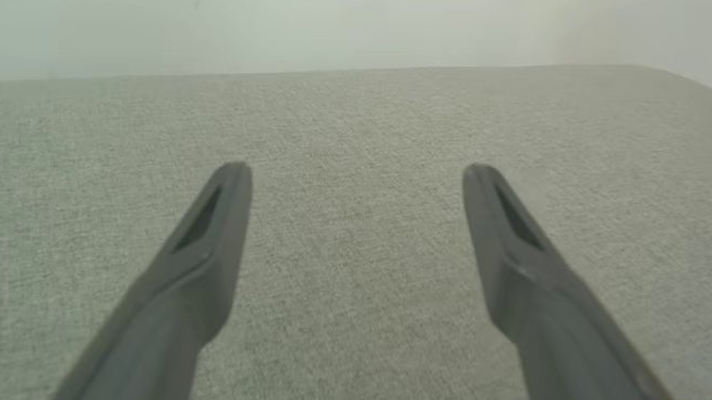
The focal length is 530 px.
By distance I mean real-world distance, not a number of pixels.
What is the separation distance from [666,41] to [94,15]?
0.837m

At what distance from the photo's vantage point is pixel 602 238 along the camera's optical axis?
9.31 inches

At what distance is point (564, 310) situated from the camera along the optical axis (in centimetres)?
7.3

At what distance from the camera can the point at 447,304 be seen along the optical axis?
183 mm

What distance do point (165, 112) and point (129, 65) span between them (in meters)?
0.241

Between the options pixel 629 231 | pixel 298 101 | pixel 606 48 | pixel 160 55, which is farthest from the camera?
pixel 606 48

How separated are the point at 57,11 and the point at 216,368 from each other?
1.287 feet

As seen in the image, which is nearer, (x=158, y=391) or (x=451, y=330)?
(x=158, y=391)

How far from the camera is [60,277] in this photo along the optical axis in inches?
6.16

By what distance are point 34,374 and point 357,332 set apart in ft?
0.288

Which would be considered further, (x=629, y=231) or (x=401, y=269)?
(x=629, y=231)

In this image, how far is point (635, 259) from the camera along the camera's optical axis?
8.97 inches

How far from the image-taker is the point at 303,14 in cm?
51.8

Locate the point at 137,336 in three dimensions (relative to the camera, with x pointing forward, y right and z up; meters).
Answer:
(0.070, -0.029, -0.018)

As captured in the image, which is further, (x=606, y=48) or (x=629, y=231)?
(x=606, y=48)

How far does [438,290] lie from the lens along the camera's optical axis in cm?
18.7

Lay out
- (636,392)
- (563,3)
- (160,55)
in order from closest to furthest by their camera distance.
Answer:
(636,392), (160,55), (563,3)

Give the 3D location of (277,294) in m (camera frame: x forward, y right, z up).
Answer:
(0.169, -0.025, -0.030)

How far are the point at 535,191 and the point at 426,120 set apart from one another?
79 millimetres

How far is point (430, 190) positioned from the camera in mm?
240

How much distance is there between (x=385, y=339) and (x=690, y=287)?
14.0 cm

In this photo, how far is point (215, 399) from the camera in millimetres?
137

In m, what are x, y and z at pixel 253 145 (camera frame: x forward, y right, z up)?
(0.244, -0.048, 0.026)
